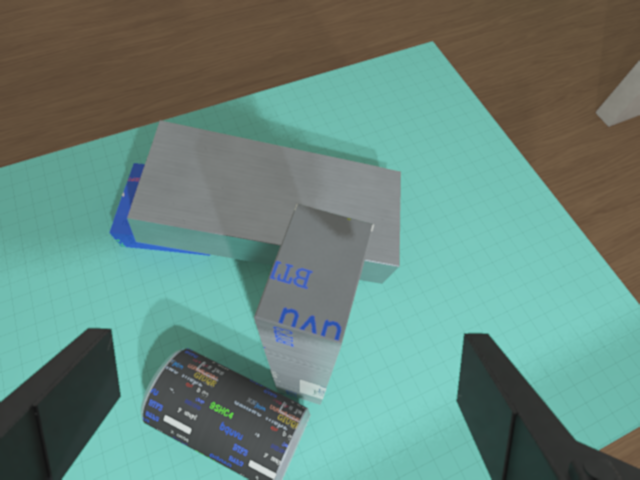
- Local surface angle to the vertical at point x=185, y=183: 80 degrees
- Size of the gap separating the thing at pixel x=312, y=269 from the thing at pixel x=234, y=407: 0.004 meters
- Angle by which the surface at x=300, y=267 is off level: 0 degrees
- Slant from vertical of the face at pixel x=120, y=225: 90 degrees
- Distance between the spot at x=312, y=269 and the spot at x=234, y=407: 0.181 meters
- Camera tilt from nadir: 27 degrees
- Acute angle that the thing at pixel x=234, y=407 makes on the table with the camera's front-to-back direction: 70 degrees
